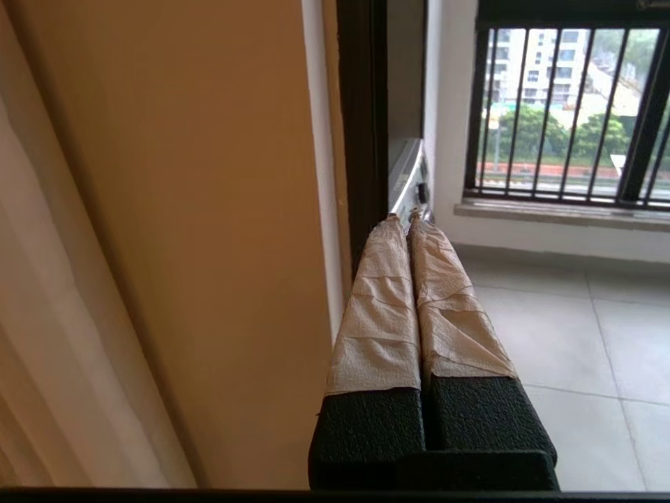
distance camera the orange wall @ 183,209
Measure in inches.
14.8 inches
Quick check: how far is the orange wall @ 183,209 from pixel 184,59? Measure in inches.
4.5 inches
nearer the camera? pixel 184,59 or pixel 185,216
pixel 184,59
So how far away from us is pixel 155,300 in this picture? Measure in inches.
16.5 inches
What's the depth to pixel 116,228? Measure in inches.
15.3 inches
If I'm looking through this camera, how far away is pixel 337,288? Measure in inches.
17.5 inches
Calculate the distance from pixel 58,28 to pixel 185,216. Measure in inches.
5.9 inches
